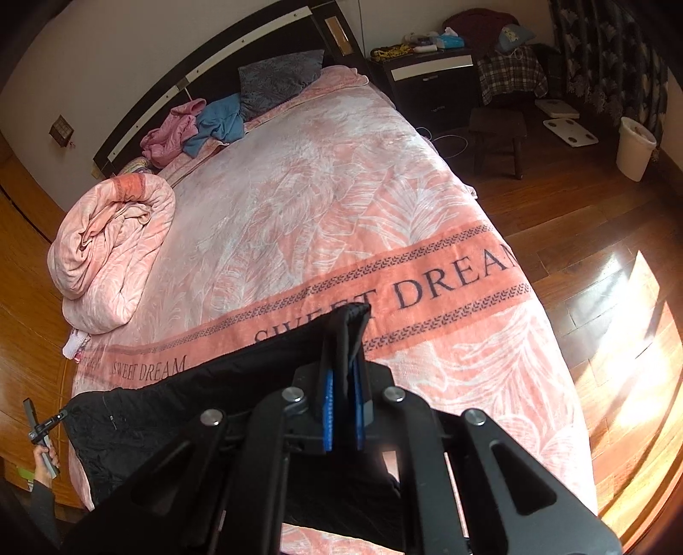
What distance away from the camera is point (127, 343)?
0.546 meters

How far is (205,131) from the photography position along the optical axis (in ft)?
3.248

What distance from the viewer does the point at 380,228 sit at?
0.401 metres

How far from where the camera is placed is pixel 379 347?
30.3 centimetres

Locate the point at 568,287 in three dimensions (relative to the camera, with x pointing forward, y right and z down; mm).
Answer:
(618, 734, 25)

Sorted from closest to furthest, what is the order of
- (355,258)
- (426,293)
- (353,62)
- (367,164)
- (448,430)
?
(448,430) < (426,293) < (355,258) < (367,164) < (353,62)

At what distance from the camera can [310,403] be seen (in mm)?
78

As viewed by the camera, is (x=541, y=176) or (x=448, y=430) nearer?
(x=448, y=430)

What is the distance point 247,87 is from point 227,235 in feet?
3.269

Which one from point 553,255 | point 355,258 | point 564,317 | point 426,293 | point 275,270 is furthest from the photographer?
point 553,255

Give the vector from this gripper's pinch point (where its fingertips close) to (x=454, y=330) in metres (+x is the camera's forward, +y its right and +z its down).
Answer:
(0.153, 0.129, 0.023)

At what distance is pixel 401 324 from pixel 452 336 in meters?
0.064

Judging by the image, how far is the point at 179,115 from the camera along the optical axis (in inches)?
40.87

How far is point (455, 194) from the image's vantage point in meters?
0.392

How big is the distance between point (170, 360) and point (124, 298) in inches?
14.51

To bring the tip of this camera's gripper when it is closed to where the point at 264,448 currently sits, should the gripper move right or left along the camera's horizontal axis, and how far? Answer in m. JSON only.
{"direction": "left", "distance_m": 0.021}

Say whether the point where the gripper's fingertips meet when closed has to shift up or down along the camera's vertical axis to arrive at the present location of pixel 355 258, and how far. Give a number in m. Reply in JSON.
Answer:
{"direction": "up", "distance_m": 0.067}

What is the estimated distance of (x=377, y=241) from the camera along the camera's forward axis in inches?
15.27

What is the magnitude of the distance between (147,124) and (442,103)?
178.8 centimetres

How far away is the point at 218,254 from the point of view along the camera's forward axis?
53.5 centimetres

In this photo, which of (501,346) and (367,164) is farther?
(367,164)

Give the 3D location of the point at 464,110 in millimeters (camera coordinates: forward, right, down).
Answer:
(1107, 666, -926)

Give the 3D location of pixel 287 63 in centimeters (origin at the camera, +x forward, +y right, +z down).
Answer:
(95.5, -27.9, -107.8)

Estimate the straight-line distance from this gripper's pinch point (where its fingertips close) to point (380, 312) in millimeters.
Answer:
202

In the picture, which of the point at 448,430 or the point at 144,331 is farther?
the point at 144,331

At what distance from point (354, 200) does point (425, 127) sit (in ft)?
3.594

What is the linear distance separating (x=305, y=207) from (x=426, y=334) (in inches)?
13.21
